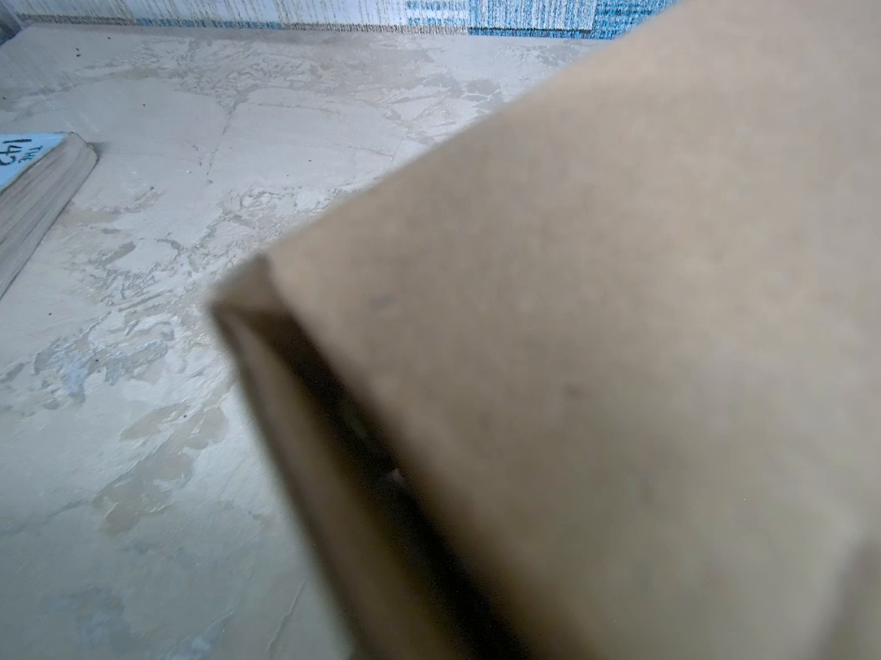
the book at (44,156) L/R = left
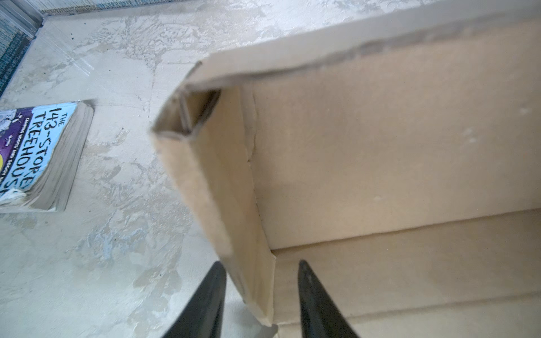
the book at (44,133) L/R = left
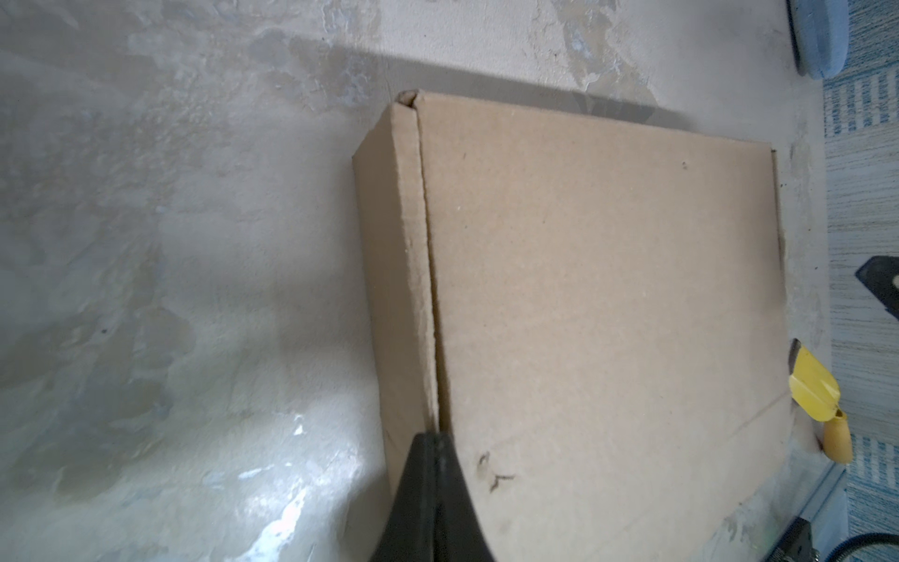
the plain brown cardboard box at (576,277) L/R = right
